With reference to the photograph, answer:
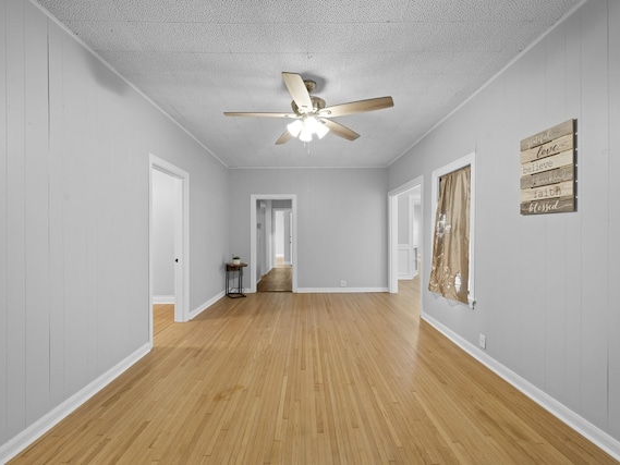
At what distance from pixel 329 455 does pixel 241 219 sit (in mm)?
5077

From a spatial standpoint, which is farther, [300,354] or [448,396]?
[300,354]

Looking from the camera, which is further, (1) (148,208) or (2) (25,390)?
(1) (148,208)

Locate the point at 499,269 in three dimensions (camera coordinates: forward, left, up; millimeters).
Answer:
(2674, -1667, -326)

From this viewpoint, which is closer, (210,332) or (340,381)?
(340,381)

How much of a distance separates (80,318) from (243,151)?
11.7 ft

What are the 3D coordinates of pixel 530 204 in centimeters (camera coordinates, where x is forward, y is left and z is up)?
(228, -165, 21)

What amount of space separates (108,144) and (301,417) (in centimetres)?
259

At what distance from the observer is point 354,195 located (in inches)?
249

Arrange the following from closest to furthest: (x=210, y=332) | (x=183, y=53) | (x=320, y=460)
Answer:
(x=320, y=460), (x=183, y=53), (x=210, y=332)

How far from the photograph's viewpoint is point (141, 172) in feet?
9.82

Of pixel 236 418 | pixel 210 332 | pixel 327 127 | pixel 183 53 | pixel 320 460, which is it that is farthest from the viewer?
pixel 210 332

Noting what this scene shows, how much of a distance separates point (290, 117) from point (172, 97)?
1.30 metres

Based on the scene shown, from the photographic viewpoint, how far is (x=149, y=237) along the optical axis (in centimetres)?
316

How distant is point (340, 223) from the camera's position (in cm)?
631

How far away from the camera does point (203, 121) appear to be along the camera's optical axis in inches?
147

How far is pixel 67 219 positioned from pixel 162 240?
3438mm

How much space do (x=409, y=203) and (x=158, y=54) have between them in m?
7.50

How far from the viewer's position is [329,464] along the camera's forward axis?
1.59 metres

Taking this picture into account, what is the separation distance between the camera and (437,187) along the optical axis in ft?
12.9

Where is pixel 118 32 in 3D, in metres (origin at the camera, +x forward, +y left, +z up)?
(2.09, 1.34, 1.40)

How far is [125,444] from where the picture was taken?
5.71 ft

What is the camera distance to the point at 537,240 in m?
2.23
